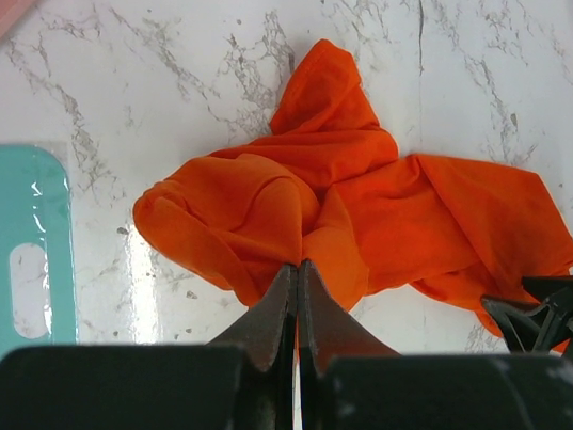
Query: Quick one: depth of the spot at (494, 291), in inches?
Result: 15.9
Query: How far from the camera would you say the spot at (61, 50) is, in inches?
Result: 14.4
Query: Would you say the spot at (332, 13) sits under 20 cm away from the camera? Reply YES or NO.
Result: NO
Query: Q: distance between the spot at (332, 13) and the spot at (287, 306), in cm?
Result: 37.9
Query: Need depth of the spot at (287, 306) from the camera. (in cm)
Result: 9.9
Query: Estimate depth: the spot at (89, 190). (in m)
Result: 0.374
